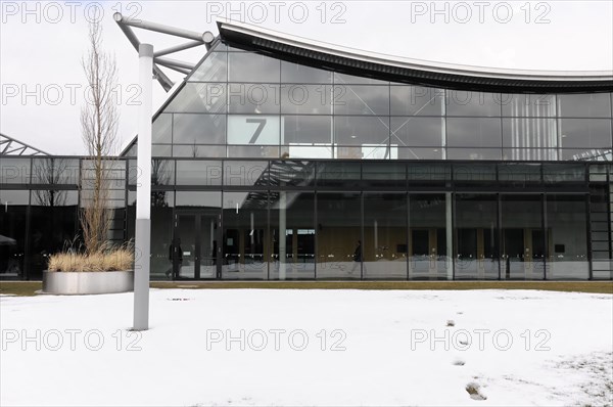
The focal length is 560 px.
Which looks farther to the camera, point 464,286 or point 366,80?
point 366,80

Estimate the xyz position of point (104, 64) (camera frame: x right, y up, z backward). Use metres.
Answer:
(-7.10, 4.87, -19.59)

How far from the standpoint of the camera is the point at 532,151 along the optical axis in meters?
22.9

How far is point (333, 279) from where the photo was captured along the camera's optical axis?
21453 mm

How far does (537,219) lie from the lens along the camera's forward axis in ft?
74.0

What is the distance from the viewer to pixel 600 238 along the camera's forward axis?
74.1 ft

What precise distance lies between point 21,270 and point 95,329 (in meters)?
14.0

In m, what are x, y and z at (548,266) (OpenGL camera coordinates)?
(9.70, -2.52, -22.38)

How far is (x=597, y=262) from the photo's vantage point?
22469 millimetres

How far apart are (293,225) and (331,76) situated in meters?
6.29

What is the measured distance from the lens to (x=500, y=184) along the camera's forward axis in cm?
2250

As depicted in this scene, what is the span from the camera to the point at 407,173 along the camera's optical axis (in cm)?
2217

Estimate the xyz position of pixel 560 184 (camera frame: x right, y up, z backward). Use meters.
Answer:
(10.33, 0.77, -22.67)

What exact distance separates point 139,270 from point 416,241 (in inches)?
560

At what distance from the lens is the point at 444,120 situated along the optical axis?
2280cm

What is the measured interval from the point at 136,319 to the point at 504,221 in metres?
16.9

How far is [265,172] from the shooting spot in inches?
857

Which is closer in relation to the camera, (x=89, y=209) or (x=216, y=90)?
(x=89, y=209)

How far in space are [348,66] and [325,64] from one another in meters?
0.96

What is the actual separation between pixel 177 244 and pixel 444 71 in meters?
12.6
